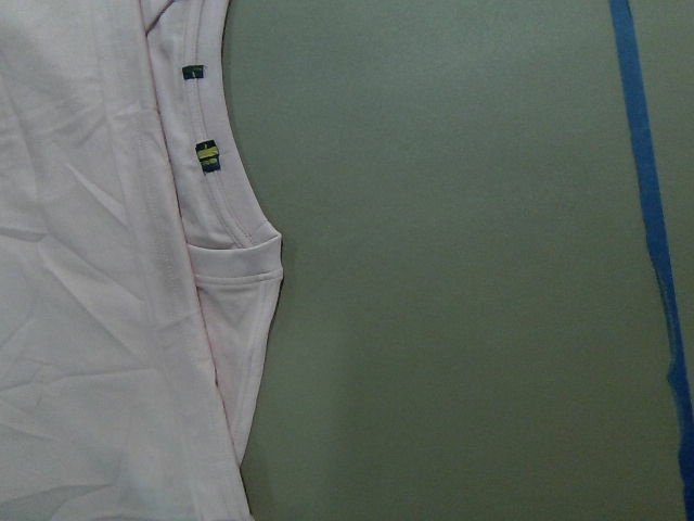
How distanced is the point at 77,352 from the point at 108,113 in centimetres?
14.7

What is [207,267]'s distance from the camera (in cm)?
29.3

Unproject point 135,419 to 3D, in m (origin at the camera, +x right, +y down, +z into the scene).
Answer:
(-0.129, 0.097, 0.303)

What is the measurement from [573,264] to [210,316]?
204 millimetres

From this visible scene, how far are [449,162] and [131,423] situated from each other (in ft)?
0.79

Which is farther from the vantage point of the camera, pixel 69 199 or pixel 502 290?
pixel 69 199

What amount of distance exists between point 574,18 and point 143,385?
1.036 ft

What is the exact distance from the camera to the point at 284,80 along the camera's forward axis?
0.941 feet

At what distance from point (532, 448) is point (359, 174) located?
0.17 meters

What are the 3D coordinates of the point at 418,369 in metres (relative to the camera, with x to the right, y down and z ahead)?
(0.038, 0.061, 0.276)

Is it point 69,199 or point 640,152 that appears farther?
point 69,199

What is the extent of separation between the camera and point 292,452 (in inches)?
11.36

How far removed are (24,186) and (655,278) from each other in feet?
1.21

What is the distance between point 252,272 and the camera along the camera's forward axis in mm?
288

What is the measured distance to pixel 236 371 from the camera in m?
0.29

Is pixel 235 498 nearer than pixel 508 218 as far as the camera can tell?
No

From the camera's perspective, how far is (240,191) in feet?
0.95

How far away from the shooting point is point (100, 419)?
306mm

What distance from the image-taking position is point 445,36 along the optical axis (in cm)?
27.1

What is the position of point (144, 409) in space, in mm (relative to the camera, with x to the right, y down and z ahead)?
(-122, 91, 301)

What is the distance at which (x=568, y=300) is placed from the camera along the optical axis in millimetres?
263
